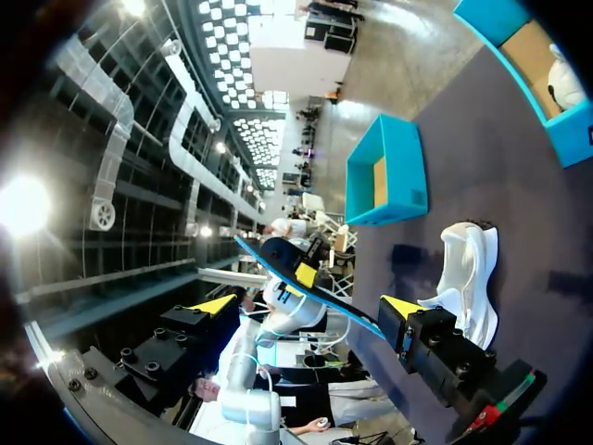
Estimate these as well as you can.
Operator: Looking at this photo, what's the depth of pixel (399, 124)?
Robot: About 49.5 centimetres.
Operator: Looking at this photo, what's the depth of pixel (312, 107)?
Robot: About 591.4 centimetres.
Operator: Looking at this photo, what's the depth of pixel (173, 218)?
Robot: About 473.9 centimetres.
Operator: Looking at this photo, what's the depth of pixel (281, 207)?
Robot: About 709.9 centimetres.
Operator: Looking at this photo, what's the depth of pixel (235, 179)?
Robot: About 700.5 centimetres.
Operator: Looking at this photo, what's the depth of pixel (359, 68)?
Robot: About 321.5 centimetres.
